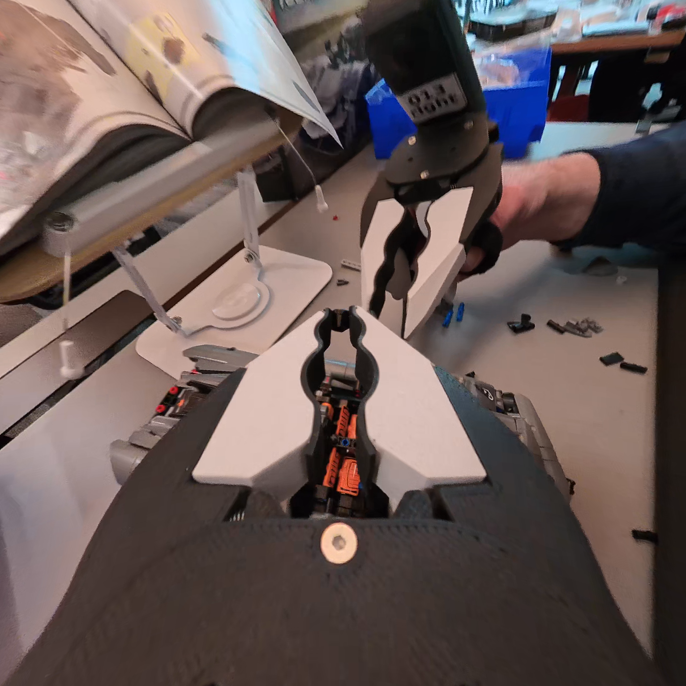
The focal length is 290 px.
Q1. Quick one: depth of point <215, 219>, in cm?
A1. 53.3 centimetres.

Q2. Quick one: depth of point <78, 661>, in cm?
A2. 3.8 centimetres.

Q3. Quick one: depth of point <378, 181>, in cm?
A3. 22.6 centimetres.

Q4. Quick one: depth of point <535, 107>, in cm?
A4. 43.6 centimetres.

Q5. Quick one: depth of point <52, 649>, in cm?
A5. 4.2 centimetres.

